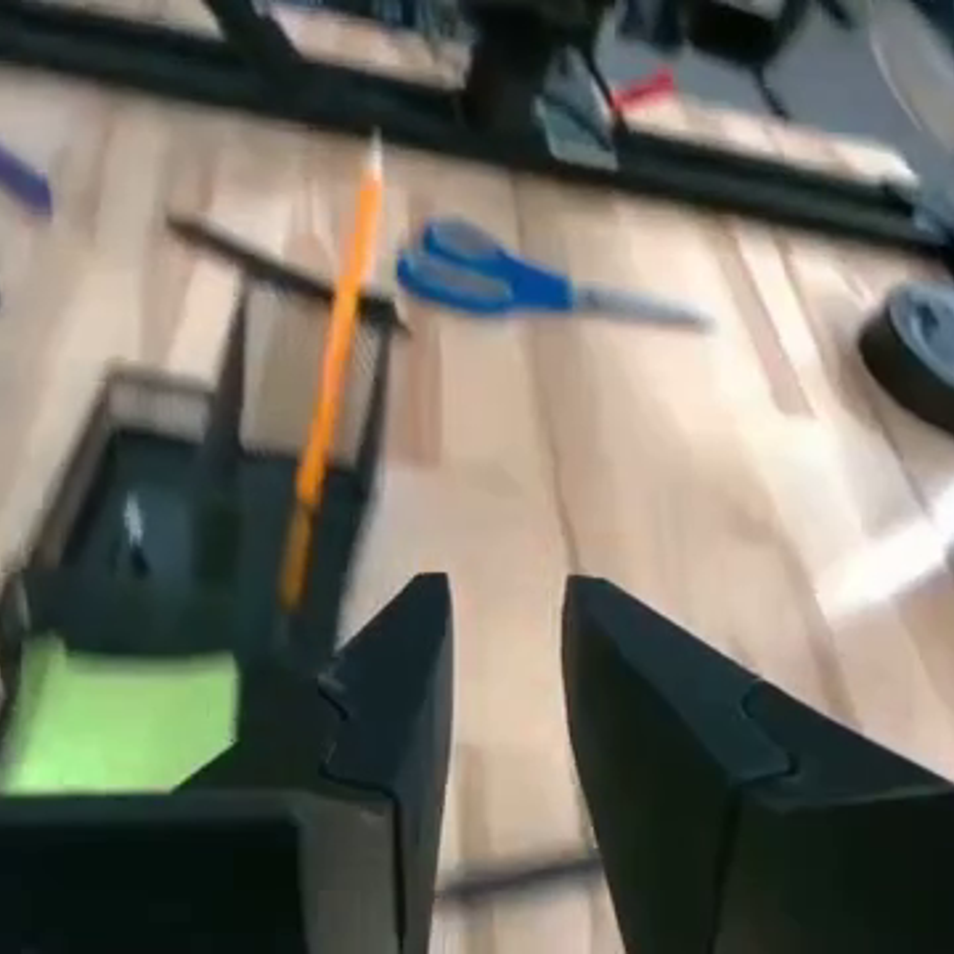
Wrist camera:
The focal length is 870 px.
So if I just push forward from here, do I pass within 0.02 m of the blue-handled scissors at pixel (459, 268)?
Yep.
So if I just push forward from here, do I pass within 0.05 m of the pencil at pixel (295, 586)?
Nope.
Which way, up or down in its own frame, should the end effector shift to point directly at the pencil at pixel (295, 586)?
Down.
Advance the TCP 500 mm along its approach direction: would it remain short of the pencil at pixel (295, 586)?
Nope.
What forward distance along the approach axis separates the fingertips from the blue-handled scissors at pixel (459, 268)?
Approximately 15.7 in.
